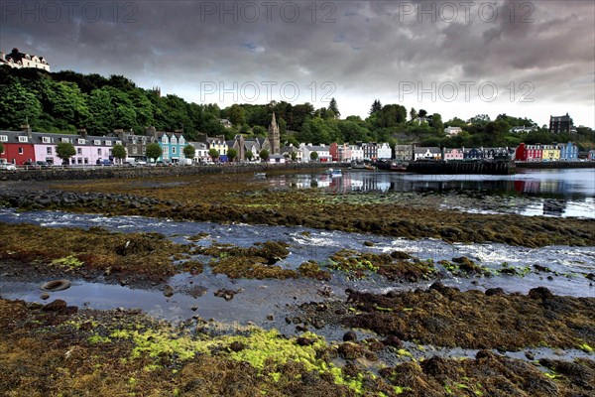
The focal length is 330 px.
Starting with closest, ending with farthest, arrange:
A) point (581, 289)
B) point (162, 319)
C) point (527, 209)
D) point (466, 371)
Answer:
point (466, 371) < point (162, 319) < point (581, 289) < point (527, 209)

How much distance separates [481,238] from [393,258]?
6.09 metres

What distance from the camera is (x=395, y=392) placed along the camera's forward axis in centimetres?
531

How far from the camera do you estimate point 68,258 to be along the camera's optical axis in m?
12.2

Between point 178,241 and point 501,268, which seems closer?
point 501,268

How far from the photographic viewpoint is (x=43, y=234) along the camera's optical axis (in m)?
15.4

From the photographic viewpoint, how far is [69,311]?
8.05 m

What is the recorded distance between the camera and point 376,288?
10.1 metres

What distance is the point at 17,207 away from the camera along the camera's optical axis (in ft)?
78.9

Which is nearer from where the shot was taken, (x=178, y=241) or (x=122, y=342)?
(x=122, y=342)

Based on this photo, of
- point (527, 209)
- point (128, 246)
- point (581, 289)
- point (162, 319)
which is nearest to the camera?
point (162, 319)

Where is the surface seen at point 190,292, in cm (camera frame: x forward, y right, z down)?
(953, -307, 270)

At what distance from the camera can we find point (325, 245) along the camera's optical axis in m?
14.9

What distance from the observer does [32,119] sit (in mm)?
73188

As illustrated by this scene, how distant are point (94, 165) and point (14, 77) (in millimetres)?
37502

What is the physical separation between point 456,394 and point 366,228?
41.4 feet

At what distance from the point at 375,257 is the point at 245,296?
5547mm

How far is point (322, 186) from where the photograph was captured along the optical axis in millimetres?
47281

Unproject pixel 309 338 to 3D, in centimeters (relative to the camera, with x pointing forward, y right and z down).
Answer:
(695, 26, 295)

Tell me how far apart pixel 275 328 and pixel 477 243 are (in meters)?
12.0

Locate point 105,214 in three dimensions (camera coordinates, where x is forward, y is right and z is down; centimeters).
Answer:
(2167, -1257, 107)

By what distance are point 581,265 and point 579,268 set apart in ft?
1.63
